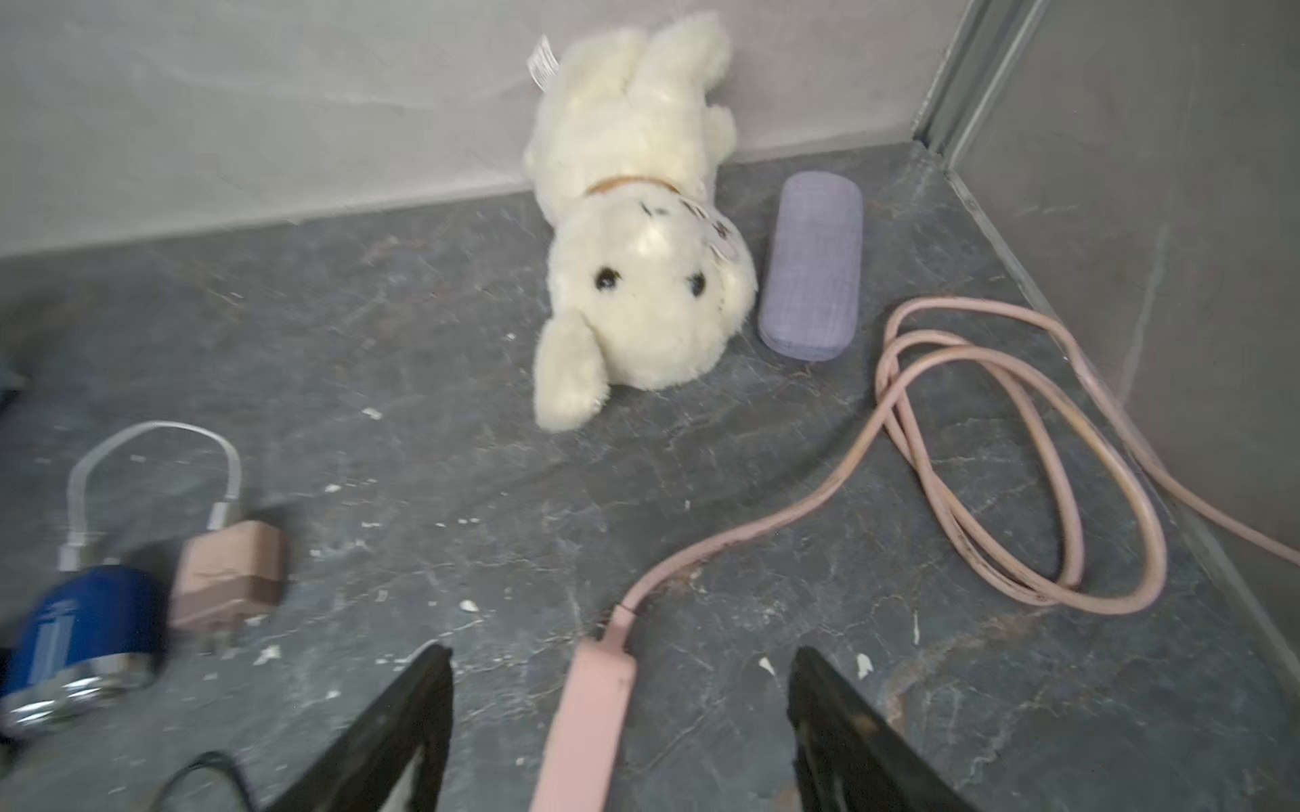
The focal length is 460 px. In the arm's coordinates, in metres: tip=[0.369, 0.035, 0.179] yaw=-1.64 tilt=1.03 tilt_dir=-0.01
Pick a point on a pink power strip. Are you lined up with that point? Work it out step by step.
Pink power strip: pixel (591, 718)
Where the gripper would land if it went straight down: (659, 697)
Error right in the picture ≈ -0.027 m
Error up in the picture ≈ -0.009 m
Picture right, in the arm's axes = (cos(yaw), sin(yaw)) = (cos(-1.64), sin(-1.64)) = (-0.069, -0.998)
Picture up, in the arm's axes = (-sin(yaw), cos(yaw)) = (0.998, -0.069)
Move = error right × picture right + error up × picture up = -0.027 × (-0.069, -0.998) + (-0.009) × (0.998, -0.069) = (-0.007, 0.028) m
Target = tip + move = (0.369, 0.035) + (-0.007, 0.028) = (0.362, 0.063) m
Distance to move = √((-0.007)² + 0.028²) = 0.029 m
Lined up (within 0.02 m)? 0.029 ≥ 0.02, so no
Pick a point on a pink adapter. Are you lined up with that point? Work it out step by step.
Pink adapter: pixel (229, 584)
Where the gripper would land if it went straight down: (659, 697)
Error right in the picture ≈ -0.230 m
Error up in the picture ≈ 0.047 m
Picture right, in the arm's axes = (cos(yaw), sin(yaw)) = (cos(-1.64), sin(-1.64)) = (-0.069, -0.998)
Picture up, in the arm's axes = (-sin(yaw), cos(yaw)) = (0.998, -0.069)
Move = error right × picture right + error up × picture up = -0.230 × (-0.069, -0.998) + 0.047 × (0.998, -0.069) = (0.063, 0.226) m
Target = tip + move = (0.369, 0.035) + (0.063, 0.226) = (0.432, 0.261) m
Distance to move = √(0.063² + 0.226²) = 0.235 m
Lined up (within 0.02 m)? 0.235 ≥ 0.02, so no
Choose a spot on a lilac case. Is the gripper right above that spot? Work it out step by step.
Lilac case: pixel (813, 268)
Where the gripper would land if it went straight down: (659, 697)
Error right in the picture ≈ 0.114 m
Error up in the picture ≈ 0.231 m
Picture right, in the arm's axes = (cos(yaw), sin(yaw)) = (cos(-1.64), sin(-1.64)) = (-0.069, -0.998)
Picture up, in the arm's axes = (-sin(yaw), cos(yaw)) = (0.998, -0.069)
Move = error right × picture right + error up × picture up = 0.114 × (-0.069, -0.998) + 0.231 × (0.998, -0.069) = (0.223, -0.130) m
Target = tip + move = (0.369, 0.035) + (0.223, -0.130) = (0.592, -0.095) m
Distance to move = √(0.223² + (-0.130)²) = 0.258 m
Lined up (within 0.02 m)? 0.258 ≥ 0.02, so no
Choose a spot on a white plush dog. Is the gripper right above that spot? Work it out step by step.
White plush dog: pixel (634, 245)
Where the gripper would land if it went straight down: (659, 697)
Error right in the picture ≈ -0.004 m
Error up in the picture ≈ 0.195 m
Picture right, in the arm's axes = (cos(yaw), sin(yaw)) = (cos(-1.64), sin(-1.64)) = (-0.069, -0.998)
Picture up, in the arm's axes = (-sin(yaw), cos(yaw)) = (0.998, -0.069)
Move = error right × picture right + error up × picture up = -0.004 × (-0.069, -0.998) + 0.195 × (0.998, -0.069) = (0.195, -0.009) m
Target = tip + move = (0.369, 0.035) + (0.195, -0.009) = (0.564, 0.026) m
Distance to move = √(0.195² + (-0.009)²) = 0.195 m
Lined up (within 0.02 m)? 0.195 ≥ 0.02, so no
